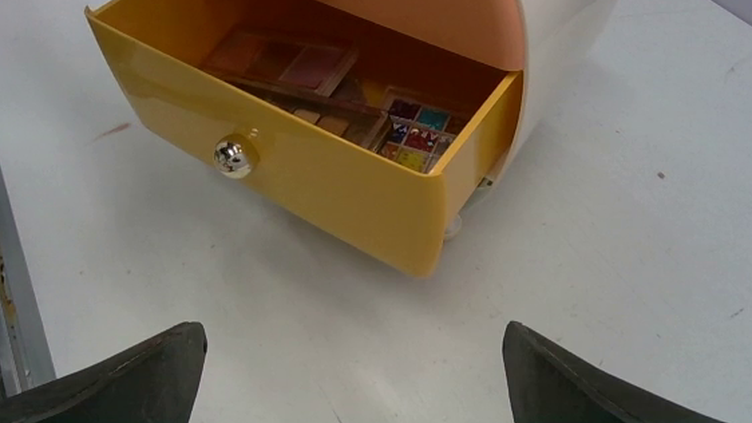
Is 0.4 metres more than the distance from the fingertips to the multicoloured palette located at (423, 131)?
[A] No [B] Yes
B
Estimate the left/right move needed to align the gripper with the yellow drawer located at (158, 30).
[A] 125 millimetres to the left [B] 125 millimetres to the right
A
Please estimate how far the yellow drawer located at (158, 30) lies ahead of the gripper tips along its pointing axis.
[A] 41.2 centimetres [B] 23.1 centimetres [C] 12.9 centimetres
B
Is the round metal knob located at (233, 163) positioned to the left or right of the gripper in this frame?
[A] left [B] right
A
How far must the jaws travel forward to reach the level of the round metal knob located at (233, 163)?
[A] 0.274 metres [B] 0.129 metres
B
